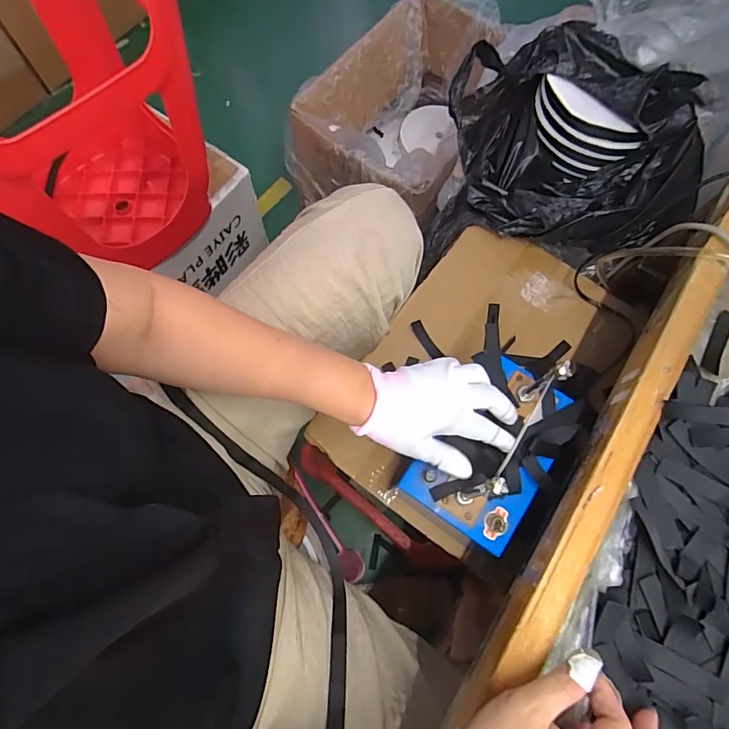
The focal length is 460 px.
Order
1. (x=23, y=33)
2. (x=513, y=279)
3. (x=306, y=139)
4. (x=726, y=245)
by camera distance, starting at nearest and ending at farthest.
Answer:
(x=726, y=245)
(x=513, y=279)
(x=306, y=139)
(x=23, y=33)

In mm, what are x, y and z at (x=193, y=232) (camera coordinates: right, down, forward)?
(-329, -254, 887)

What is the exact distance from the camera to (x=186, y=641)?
0.883 feet

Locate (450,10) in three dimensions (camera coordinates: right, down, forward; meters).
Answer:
(0.195, -0.804, 1.044)

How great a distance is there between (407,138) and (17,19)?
98.1cm

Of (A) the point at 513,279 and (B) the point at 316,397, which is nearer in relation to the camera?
(B) the point at 316,397

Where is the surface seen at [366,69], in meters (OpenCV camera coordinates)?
(0.004, -0.658, 1.027)

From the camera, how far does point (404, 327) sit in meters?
0.637

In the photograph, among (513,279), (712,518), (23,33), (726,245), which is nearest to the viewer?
(712,518)

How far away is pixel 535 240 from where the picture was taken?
0.678 meters

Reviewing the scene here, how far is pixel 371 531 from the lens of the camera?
1.003m

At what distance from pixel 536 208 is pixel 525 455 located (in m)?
0.358

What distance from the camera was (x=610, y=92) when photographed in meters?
0.633

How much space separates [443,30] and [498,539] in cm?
117.2

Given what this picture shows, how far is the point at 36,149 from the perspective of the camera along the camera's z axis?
47.9cm

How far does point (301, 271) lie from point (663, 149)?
538mm

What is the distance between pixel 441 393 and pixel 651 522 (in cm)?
19.7

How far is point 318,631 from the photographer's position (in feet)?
1.427

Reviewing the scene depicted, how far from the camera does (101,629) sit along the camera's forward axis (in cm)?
18.3

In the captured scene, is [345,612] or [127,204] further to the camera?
[127,204]

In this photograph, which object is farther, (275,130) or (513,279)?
(275,130)

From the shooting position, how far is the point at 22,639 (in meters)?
0.165

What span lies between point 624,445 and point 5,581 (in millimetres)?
401
